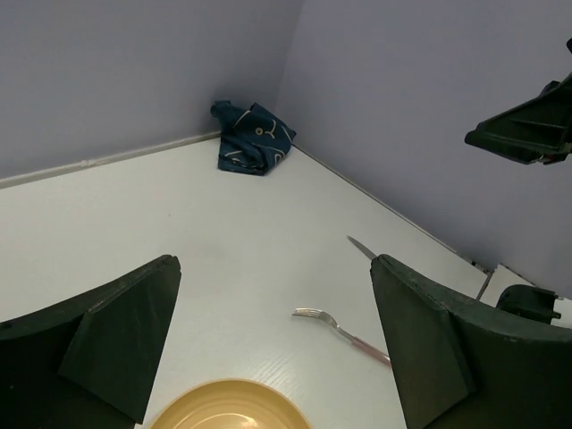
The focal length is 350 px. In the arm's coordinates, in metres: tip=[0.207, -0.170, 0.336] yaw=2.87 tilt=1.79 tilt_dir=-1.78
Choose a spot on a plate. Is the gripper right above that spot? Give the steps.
Plate: at (225, 404)
Spot straight below the gripper: below the image
Error right in the image ≈ 0.016 m
Error up in the image ≈ 0.078 m
Image right, in the arm's axes = (cos(yaw), sin(yaw)) = (cos(2.87), sin(2.87)) = (-0.963, 0.268)
Image up, in the arm's axes = (-sin(yaw), cos(yaw)) = (-0.268, -0.963)
Move = error right × image right + error up × image up = 0.016 × (-0.963, 0.268) + 0.078 × (-0.268, -0.963) = (-0.036, -0.071) m
Goal = tip + move = (0.207, -0.170) + (-0.036, -0.071) = (0.171, -0.241) m
Distance to move = √((-0.036)² + (-0.071)²) = 0.080 m
Lined up (within 0.02 m)? 0.080 ≥ 0.02, so no
